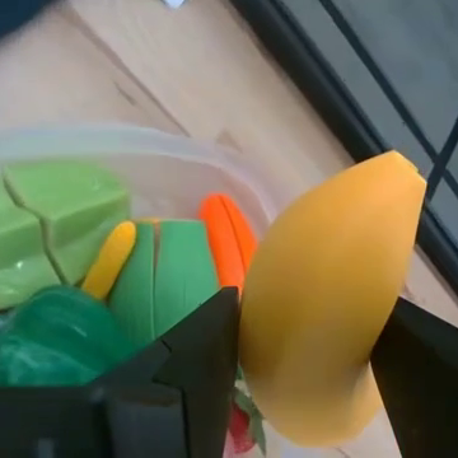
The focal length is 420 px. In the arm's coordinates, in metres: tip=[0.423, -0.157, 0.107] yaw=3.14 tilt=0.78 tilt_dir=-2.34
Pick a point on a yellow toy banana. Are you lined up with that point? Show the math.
Yellow toy banana: pixel (333, 253)
Where the gripper would land, going straight down: (147, 303)
Gap right in the picture: about -0.016 m, ignoring height (the point only appears right of the landing spot because of the viewpoint)
Gap up in the picture: about 0.009 m
Picture right, in the arm's axes = (cos(yaw), sin(yaw)) = (cos(3.14), sin(3.14)) = (-1.000, 0.002)
Picture up, in the arm's axes = (-sin(yaw), cos(yaw)) = (-0.002, -1.000)
Move = gap right * picture right + gap up * picture up = -0.016 * (-1.000, 0.002) + 0.009 * (-0.002, -1.000) = (0.016, -0.009) m
New position = tip + move = (0.423, -0.157) + (0.016, -0.009) = (0.439, -0.166) m
Length of the move = sqrt(0.016^2 + (-0.009)^2) = 0.018 m
Lined up (within 0.02 m)? 0.018 < 0.02, so yes
